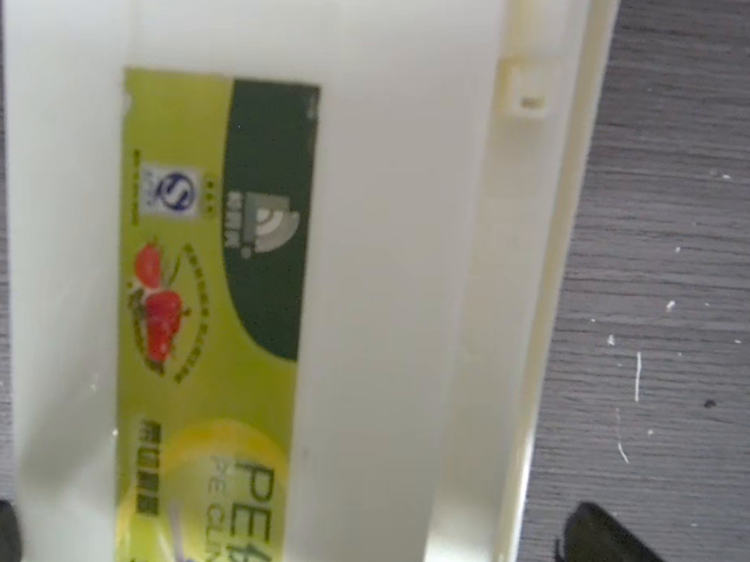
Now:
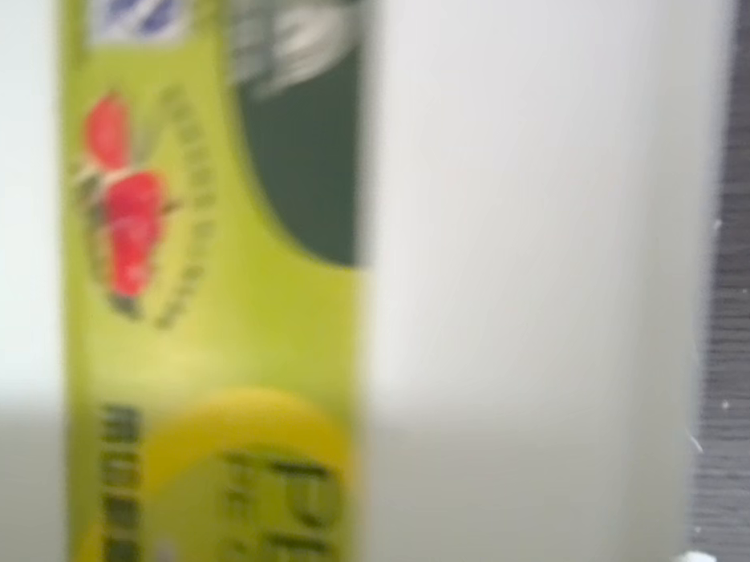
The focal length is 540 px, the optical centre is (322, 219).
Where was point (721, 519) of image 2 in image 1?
[632, 508]
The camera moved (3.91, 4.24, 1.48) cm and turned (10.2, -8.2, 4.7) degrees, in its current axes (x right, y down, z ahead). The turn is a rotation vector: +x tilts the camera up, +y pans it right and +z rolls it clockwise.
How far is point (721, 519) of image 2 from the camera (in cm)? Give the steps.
In image 1: (632, 508)
Lens distortion: small, but non-square pixels can throw off triangulation
Estimated depth: about 13.5 cm
